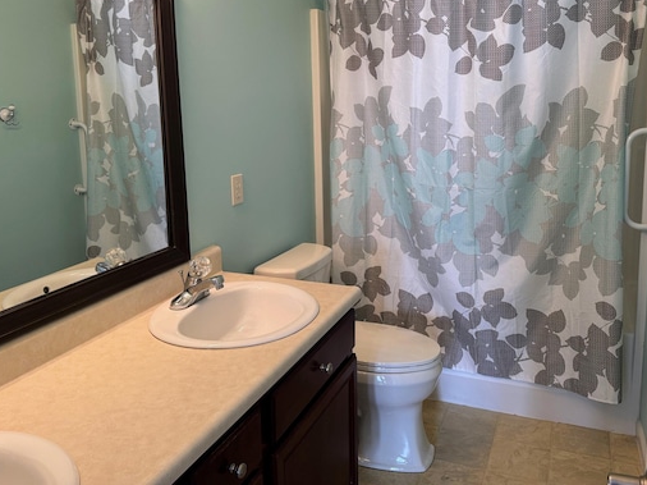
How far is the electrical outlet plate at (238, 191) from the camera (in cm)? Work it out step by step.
Edge pixels: (236, 173), (237, 205)
Real size ≈ 11.8 cm
Size in pixels = √((237 − 236)² + (205 − 173)²) = 32 px
Focal length ≈ 540 px
Depth = focal length × real size / size in pixels = 540 × 11.8 / 32 = 199.1 cm
